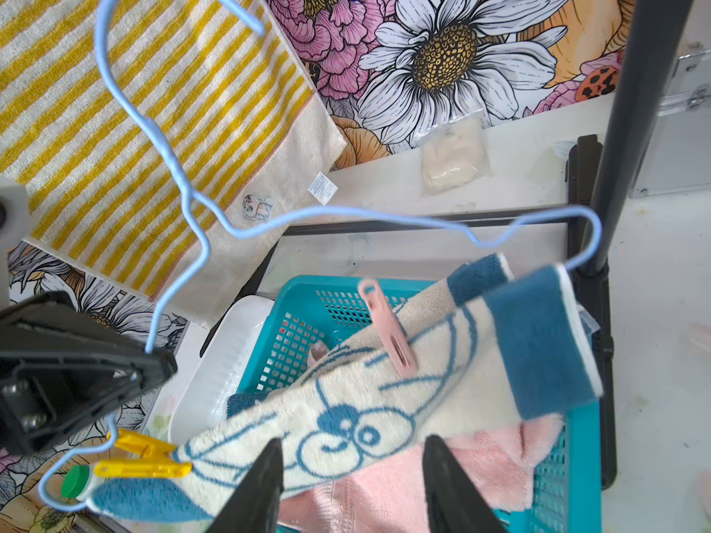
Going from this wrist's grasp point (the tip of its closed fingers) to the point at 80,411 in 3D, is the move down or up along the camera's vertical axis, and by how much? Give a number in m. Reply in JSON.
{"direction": "down", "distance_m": 0.021}

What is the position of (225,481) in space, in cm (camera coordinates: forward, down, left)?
(20.5, 14.2, 9.2)

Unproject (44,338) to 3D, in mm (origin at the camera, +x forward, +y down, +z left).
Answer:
(152, 35, 162)

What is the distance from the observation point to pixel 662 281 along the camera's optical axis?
0.322 metres

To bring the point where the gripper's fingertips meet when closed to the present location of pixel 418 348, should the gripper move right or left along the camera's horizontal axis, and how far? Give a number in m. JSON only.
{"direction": "right", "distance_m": 0.041}

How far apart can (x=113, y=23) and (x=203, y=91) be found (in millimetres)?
83

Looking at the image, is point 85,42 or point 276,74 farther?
point 276,74

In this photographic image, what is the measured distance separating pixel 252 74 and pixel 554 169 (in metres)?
0.431

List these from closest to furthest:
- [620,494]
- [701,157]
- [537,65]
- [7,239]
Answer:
[7,239]
[620,494]
[701,157]
[537,65]

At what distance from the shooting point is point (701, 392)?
0.880 feet

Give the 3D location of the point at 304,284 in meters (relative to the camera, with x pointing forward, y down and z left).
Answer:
(0.415, 0.024, 0.072)

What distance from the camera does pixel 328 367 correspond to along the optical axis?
230mm

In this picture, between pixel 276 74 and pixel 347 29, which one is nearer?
pixel 276 74

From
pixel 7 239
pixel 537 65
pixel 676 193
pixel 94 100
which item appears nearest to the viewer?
pixel 7 239

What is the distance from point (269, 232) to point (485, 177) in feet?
1.165

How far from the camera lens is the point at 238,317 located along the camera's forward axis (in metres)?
0.527

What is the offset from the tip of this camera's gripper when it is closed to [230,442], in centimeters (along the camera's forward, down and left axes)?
(11.0, 6.0, 8.7)

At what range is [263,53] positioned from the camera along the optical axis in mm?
358

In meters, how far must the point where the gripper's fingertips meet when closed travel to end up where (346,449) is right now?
0.127

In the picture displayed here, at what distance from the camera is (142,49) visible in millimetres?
294

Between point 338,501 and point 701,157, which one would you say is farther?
point 701,157

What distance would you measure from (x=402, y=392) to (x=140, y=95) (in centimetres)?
35.8

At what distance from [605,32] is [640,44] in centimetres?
37.6

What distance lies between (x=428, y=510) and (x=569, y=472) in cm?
18.9

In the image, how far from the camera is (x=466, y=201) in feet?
1.604

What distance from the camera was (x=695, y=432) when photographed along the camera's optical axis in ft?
0.845

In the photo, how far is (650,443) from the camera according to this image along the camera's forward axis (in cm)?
26.5
